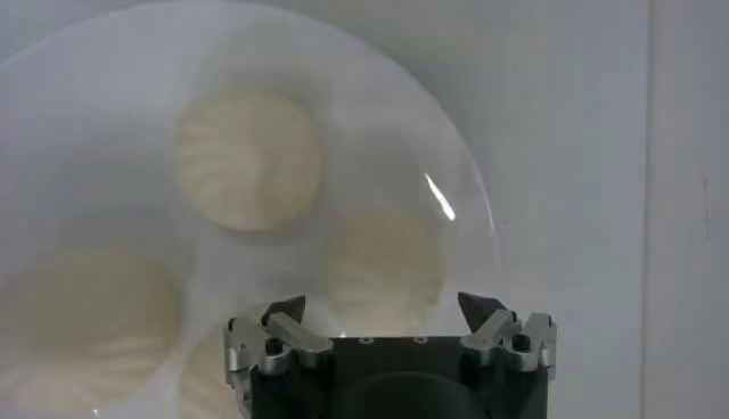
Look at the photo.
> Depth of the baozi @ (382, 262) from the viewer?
245 millimeters
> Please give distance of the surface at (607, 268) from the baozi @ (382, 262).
207 millimeters
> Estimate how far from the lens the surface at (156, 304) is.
202 millimeters
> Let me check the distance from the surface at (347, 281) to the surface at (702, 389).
332 millimeters
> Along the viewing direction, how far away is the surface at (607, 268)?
315 millimeters
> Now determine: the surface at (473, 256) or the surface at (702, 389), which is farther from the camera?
The surface at (702, 389)
